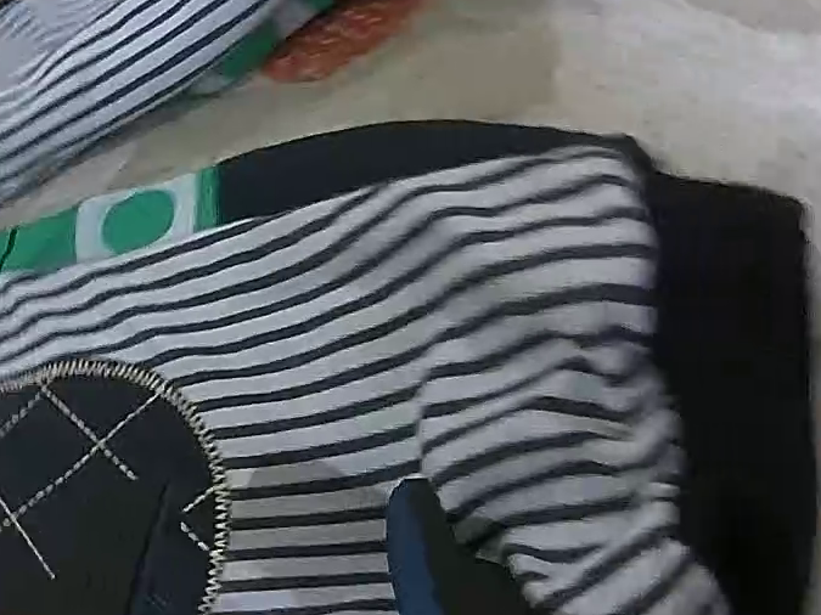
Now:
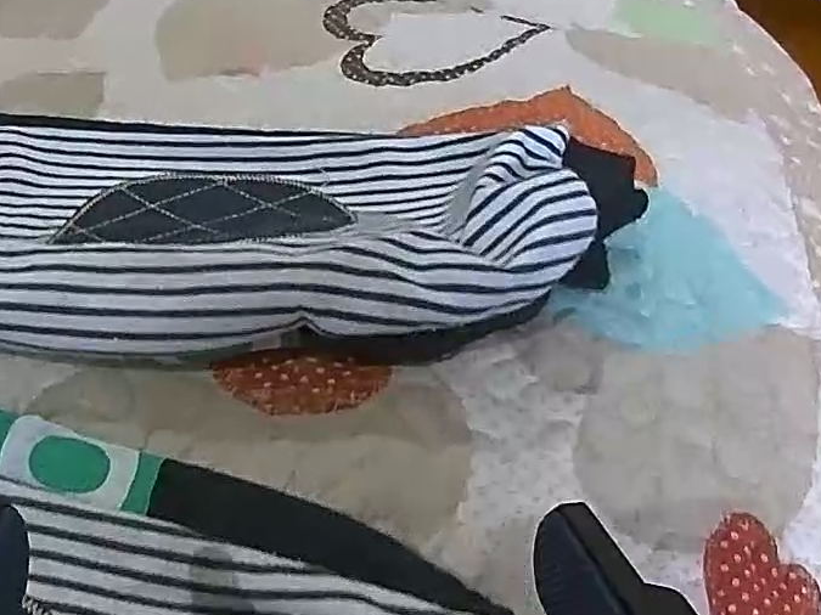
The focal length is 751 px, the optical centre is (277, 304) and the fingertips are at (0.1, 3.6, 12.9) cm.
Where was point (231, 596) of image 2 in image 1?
[316, 267]
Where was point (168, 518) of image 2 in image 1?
[234, 217]
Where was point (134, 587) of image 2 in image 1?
[224, 308]
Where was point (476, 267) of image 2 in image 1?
out of view
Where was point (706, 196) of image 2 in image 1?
out of view
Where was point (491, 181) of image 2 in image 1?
out of view
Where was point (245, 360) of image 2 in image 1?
[286, 47]
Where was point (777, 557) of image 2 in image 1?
out of view
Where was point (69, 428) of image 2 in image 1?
[132, 188]
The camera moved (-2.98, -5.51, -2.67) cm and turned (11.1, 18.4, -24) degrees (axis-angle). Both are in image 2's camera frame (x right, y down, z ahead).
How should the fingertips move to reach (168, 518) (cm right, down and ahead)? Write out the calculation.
In image 1: (234, 217)
Lens distortion: small
With the camera's turn undone = (234, 217) rotated by (-11.1, -18.4, 24) degrees = (-2, 296)
Shift in y = 296 − 518 = -222 px
Pixels from centre = 296 − 304 = -8 px
Depth = (focal length × move down − pixels from centre × move ahead) ÷ shift = (751 × (-5.51) − (-8) × (-2.67)) ÷ (-222) = (-4138.01 − 21.36) ÷ (-222) = -4159.37 ÷ (-222) = 18.7 cm
Right of the camera ≈ -2.8 cm
Down from the camera ≈ 5.5 cm
From the fingertips = (right, down, depth) − fingertips = (-2.8, 5.5, 18.7) − (0.1, 3.6, 12.9) = (-2.9, 1.9, 5.8) cm
If I closed now, would that point be between the fingertips? no
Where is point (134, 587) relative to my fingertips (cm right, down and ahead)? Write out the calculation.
In image 1: (224, 308)
Lens distortion: too large to triangulate
Depth by eye ≈ 16.9 cm
Right of the camera ≈ -3.4 cm
Down from the camera ≈ 6.8 cm
From the fingertips = (right, down, depth) − fingertips = (-3.4, 6.8, 16.9) − (0.1, 3.6, 12.9) = (-3.5, 3.2, 4.0) cm
If I closed now, would that point be between the fingertips? no
